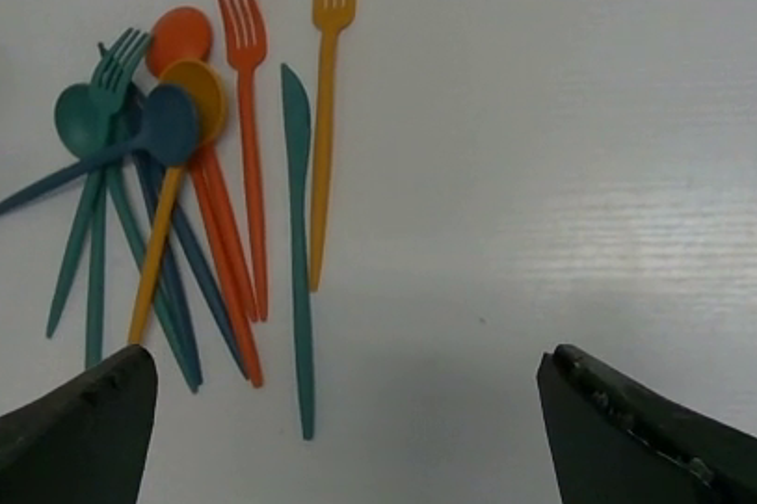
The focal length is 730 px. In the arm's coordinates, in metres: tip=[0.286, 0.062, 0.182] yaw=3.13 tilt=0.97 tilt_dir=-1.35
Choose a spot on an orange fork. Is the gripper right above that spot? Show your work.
Orange fork: at (246, 39)
Spot straight below the gripper: (490, 331)
Offset right in the picture ≈ -0.121 m
Offset up in the picture ≈ 0.151 m
Picture right, in the arm's axes = (cos(yaw), sin(yaw)) = (cos(3.13), sin(3.13)) = (-1.000, 0.012)
Picture up, in the arm's axes = (-sin(yaw), cos(yaw)) = (-0.012, -1.000)
Move = offset right × picture right + offset up × picture up = -0.121 × (-1.000, 0.012) + 0.151 × (-0.012, -1.000) = (0.119, -0.152) m
Target = tip + move = (0.286, 0.062) + (0.119, -0.152) = (0.405, -0.090) m
Distance to move = √(0.119² + (-0.152)²) = 0.193 m
Lined up (within 0.02 m)? 0.193 ≥ 0.02, so no
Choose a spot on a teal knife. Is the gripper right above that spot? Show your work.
Teal knife: at (296, 105)
Spot straight below the gripper: (490, 331)
Offset right in the picture ≈ -0.093 m
Offset up in the picture ≈ 0.114 m
Picture right, in the arm's axes = (cos(yaw), sin(yaw)) = (cos(3.13), sin(3.13)) = (-1.000, 0.012)
Picture up, in the arm's axes = (-sin(yaw), cos(yaw)) = (-0.012, -1.000)
Move = offset right × picture right + offset up × picture up = -0.093 × (-1.000, 0.012) + 0.114 × (-0.012, -1.000) = (0.092, -0.115) m
Target = tip + move = (0.286, 0.062) + (0.092, -0.115) = (0.378, -0.053) m
Distance to move = √(0.092² + (-0.115)²) = 0.147 m
Lined up (within 0.02 m)? 0.147 ≥ 0.02, so no
